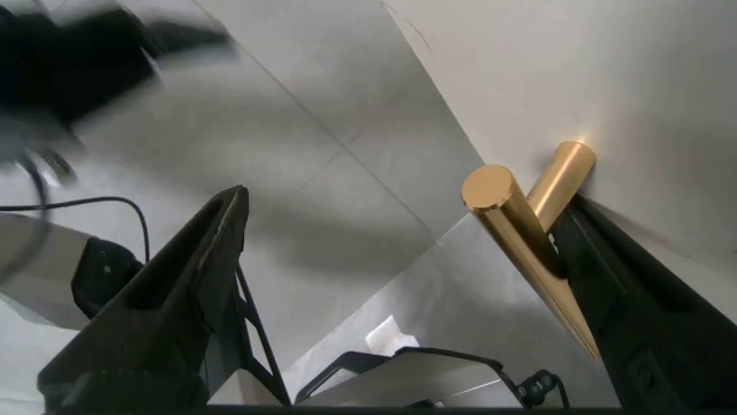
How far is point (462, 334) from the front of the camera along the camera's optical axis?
2.655ft

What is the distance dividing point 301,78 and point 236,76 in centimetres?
9.9

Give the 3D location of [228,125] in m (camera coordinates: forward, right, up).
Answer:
(0.601, -0.221, 0.130)

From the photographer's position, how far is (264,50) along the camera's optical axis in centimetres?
56.2

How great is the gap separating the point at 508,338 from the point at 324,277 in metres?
0.411

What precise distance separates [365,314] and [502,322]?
13.67 inches

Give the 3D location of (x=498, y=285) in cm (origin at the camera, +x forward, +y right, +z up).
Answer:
(81.6, 28.5, -17.1)

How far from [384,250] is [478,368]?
0.386 meters

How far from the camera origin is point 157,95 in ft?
1.779

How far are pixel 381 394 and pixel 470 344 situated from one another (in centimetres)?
27.2

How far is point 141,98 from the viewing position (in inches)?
21.25

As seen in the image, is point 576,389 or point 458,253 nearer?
point 576,389

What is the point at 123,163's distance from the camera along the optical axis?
57.2 centimetres

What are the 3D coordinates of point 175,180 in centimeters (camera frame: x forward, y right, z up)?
(61.5, -31.4, 4.3)

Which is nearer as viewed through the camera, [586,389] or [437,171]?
[586,389]

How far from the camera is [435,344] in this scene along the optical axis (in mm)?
834

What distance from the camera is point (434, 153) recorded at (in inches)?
31.18

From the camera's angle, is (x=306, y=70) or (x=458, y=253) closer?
(x=306, y=70)

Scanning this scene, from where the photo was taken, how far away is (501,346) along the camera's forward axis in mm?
752

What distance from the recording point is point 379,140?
2.370 ft

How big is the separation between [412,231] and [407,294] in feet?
0.548
